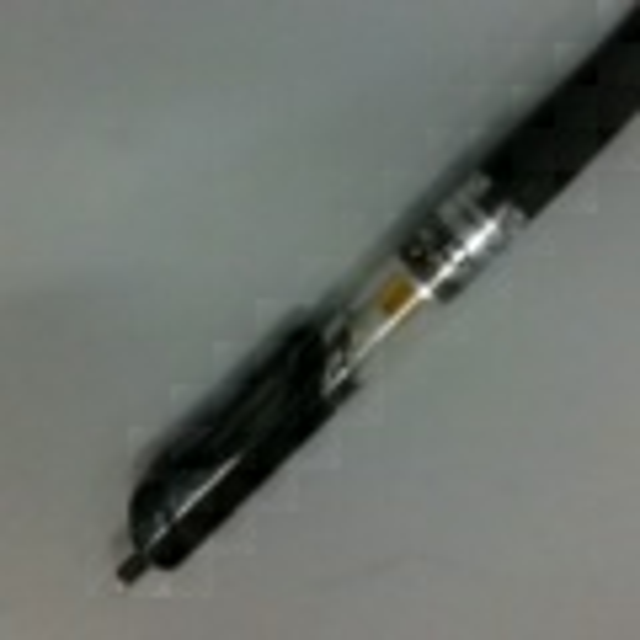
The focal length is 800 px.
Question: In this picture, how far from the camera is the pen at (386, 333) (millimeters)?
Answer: 130 millimeters

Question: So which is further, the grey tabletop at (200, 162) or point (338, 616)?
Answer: point (338, 616)

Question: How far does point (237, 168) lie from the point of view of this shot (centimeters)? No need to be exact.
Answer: 13 centimeters

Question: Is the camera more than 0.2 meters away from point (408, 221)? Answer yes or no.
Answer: no

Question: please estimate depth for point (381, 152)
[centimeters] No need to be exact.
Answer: 13 centimeters

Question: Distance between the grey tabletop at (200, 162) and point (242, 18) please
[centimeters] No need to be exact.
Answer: 2 centimeters

